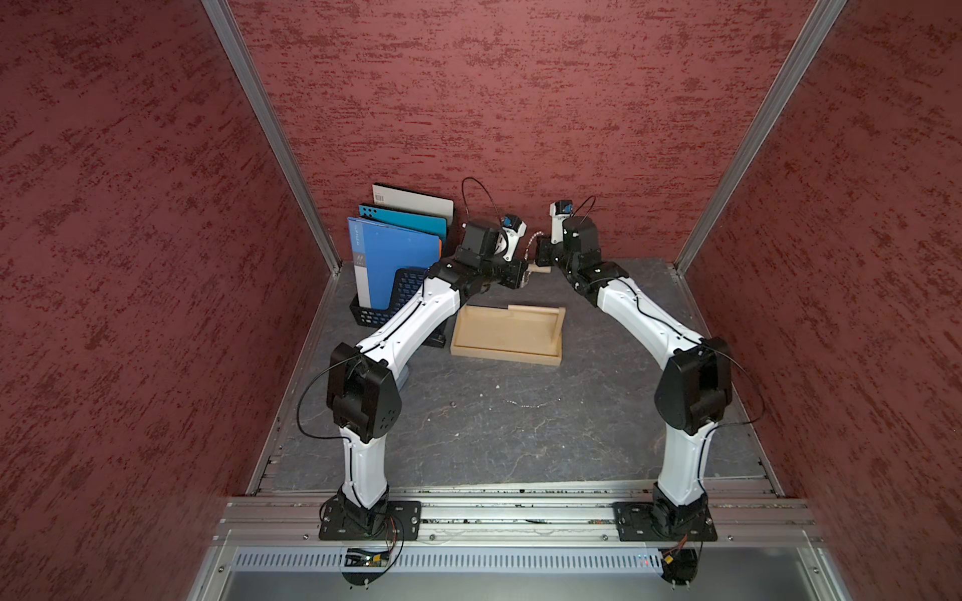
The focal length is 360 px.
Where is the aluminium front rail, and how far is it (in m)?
(467, 528), 0.747 m
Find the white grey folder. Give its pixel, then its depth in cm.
(384, 196), 101.1 cm
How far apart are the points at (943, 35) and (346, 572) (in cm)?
135.5
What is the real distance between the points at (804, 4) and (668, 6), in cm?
27.5
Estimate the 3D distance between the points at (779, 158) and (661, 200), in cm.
28.5
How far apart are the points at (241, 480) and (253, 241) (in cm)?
54.4
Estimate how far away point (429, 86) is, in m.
0.826
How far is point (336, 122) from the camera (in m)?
0.896
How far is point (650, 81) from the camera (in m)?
0.824
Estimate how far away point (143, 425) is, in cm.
58.4
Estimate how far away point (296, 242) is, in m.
1.041
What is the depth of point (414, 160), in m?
0.970
